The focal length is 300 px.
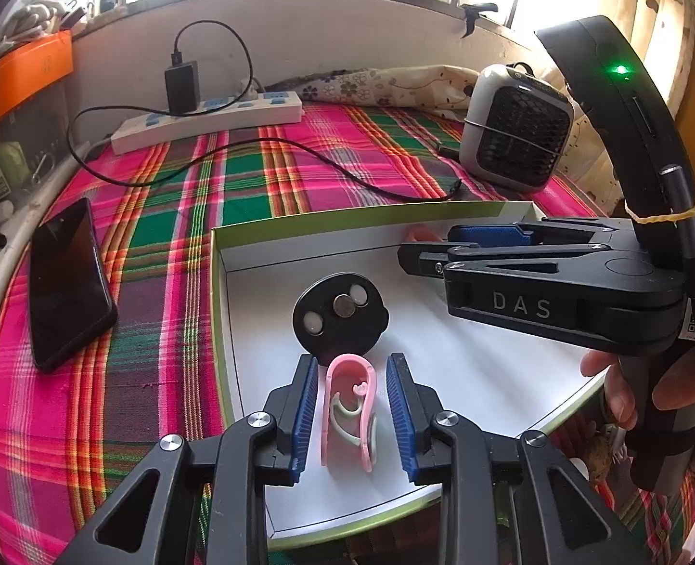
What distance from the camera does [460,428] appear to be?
2.79 inches

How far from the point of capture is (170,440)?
6.2cm

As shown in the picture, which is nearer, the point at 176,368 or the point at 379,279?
the point at 176,368

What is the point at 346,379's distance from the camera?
0.122 metres

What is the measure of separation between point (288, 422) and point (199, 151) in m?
0.302

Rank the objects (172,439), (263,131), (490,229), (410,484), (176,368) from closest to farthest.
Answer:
(172,439)
(410,484)
(176,368)
(490,229)
(263,131)

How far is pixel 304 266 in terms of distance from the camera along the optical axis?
0.580 feet

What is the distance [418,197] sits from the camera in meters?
0.243

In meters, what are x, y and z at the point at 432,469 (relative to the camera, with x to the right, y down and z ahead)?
(0.022, 0.048, 0.063)

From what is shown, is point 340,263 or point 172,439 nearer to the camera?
point 172,439

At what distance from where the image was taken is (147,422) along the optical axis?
108 mm

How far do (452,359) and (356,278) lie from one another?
2.67 inches

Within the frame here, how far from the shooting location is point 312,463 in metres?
0.109

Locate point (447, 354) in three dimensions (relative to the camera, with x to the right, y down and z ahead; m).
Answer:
(0.054, 0.039, 0.151)

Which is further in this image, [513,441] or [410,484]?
[410,484]

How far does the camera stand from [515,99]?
0.212 m

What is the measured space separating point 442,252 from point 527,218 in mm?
132

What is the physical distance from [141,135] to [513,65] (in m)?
0.444

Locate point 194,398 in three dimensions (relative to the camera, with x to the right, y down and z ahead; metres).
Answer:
(-0.073, 0.055, 0.120)

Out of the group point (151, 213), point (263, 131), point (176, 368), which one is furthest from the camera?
point (263, 131)

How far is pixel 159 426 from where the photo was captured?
108 millimetres

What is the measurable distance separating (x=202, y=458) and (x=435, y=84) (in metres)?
0.505

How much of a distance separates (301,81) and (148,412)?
46.3 cm
